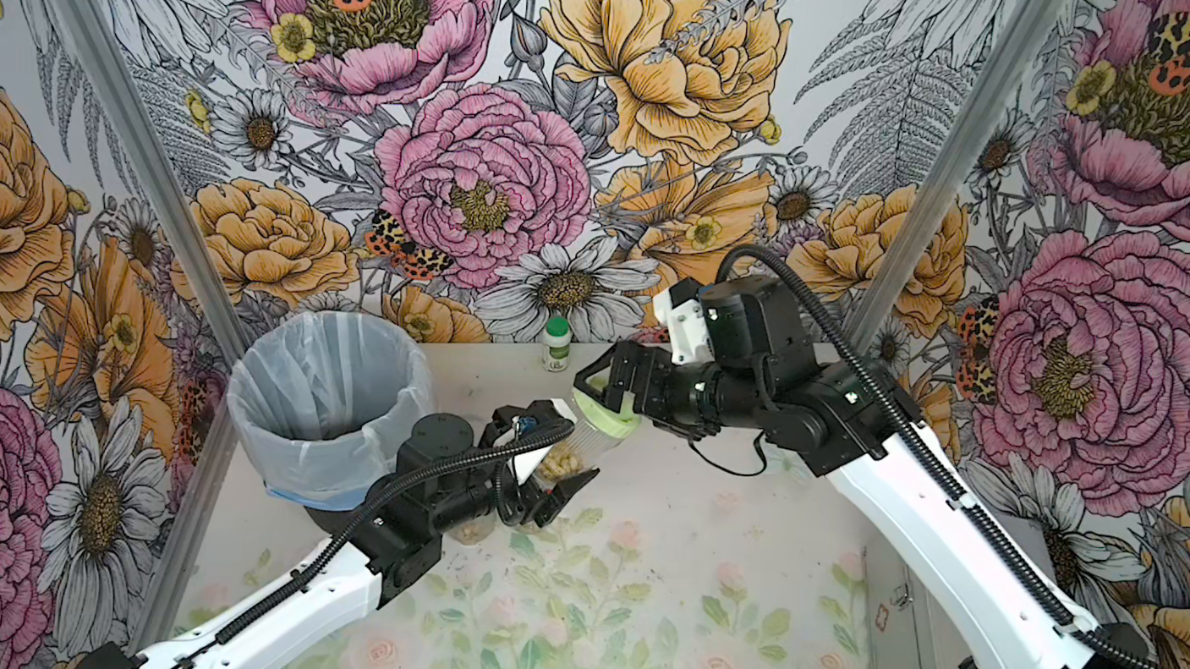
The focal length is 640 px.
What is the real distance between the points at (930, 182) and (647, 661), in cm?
84.8
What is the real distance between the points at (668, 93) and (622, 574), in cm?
69.5
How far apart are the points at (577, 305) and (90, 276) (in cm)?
76.2
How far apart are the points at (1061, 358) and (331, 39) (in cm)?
101.8
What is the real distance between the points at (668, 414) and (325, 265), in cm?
76.4
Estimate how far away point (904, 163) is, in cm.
99.7
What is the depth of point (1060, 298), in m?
0.800
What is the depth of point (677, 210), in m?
1.054
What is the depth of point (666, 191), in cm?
102.3
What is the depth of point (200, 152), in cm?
96.6
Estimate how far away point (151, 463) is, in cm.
98.9
